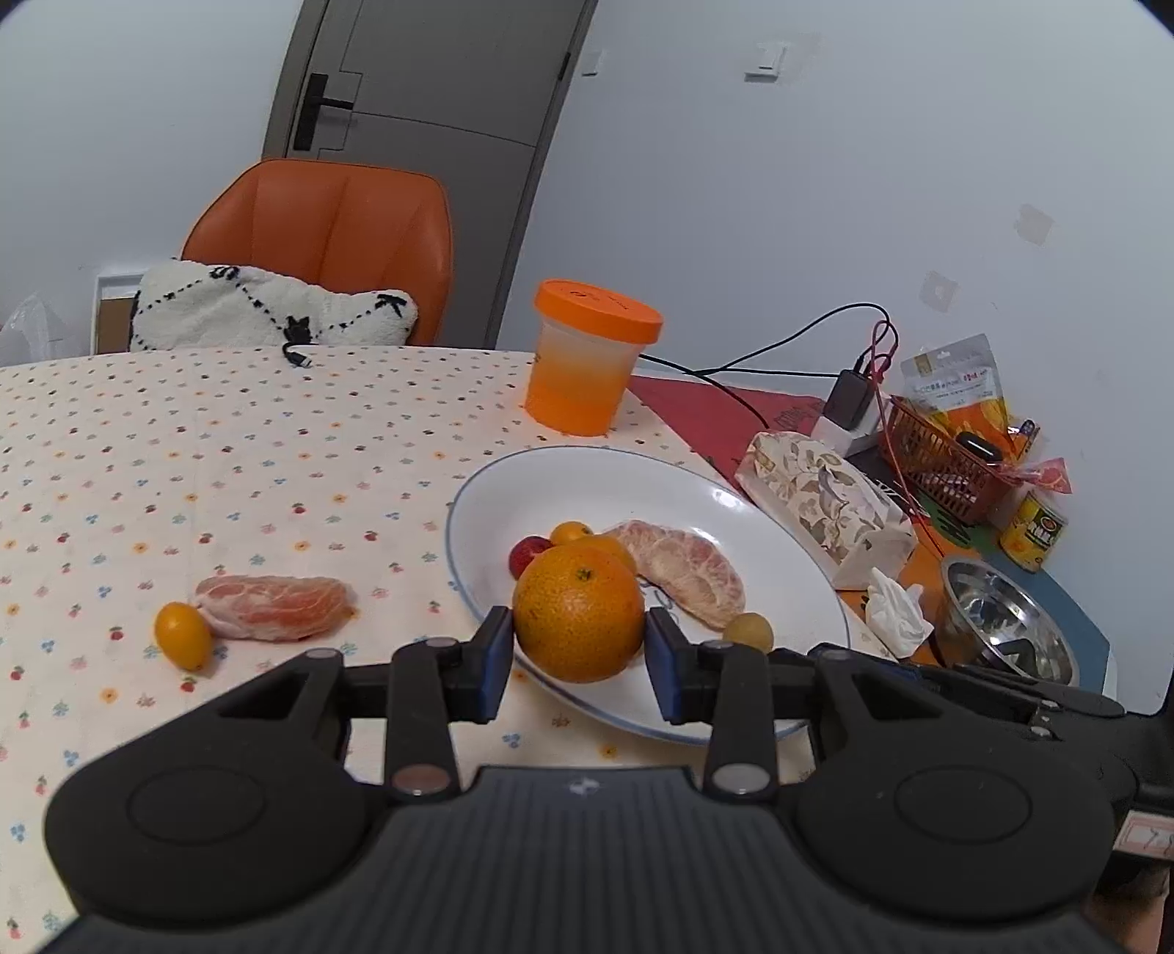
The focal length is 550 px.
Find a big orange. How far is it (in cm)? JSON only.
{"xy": [577, 601], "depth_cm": 14.4}
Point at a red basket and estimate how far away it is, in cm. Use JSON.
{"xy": [963, 485], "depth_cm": 56.8}
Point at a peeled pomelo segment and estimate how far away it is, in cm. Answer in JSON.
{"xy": [242, 607], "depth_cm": 18.1}
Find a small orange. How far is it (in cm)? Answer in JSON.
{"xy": [181, 630], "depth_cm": 16.0}
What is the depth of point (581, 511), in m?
0.320
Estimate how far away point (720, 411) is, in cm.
59.5
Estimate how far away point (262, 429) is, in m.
0.318
